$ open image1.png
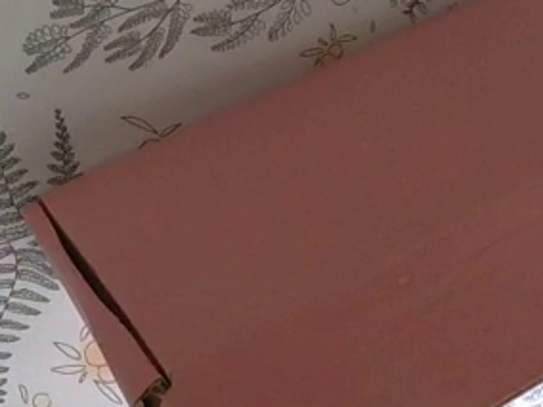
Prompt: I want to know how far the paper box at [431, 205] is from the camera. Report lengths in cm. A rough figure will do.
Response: Around 13 cm

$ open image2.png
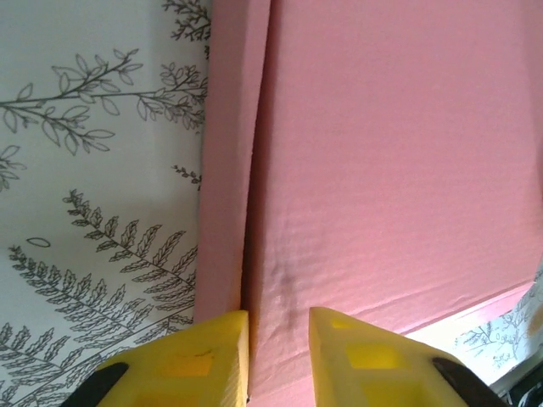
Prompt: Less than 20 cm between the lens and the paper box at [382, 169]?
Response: Yes

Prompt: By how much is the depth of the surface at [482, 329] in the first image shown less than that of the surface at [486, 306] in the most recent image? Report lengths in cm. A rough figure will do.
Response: 9 cm

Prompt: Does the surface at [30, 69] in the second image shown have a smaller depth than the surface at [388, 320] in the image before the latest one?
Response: Yes

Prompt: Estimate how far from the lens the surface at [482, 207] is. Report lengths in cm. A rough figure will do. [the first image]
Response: Around 12 cm

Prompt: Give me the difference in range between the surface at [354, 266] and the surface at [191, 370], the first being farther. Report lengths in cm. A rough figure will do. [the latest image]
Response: Around 5 cm

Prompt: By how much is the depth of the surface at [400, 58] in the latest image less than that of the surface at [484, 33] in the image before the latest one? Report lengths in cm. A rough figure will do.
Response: 9 cm

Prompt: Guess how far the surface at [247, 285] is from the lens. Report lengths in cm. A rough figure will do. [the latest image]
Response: Around 10 cm

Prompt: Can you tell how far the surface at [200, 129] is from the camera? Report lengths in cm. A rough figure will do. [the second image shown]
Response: Around 10 cm

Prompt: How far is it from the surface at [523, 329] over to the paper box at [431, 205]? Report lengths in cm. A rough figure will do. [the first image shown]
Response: Around 3 cm

